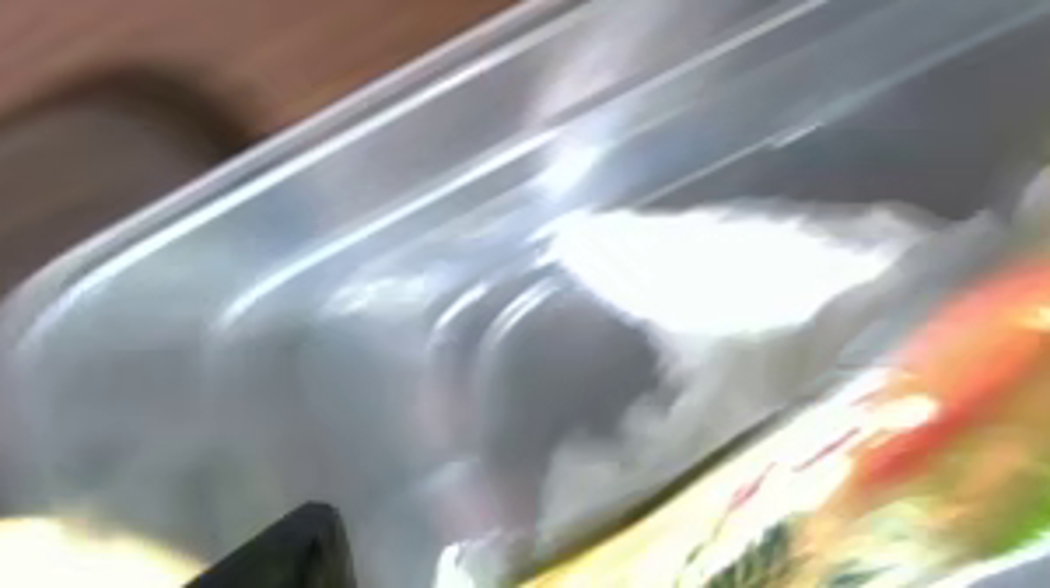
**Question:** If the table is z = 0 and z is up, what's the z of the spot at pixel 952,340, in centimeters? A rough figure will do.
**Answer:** 4cm.

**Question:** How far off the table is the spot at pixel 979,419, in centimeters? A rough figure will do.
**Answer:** 3cm.

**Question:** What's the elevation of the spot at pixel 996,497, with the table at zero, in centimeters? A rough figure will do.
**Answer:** 3cm.

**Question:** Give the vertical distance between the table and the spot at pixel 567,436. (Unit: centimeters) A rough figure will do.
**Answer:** 0cm.

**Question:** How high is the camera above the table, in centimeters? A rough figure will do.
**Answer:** 23cm.

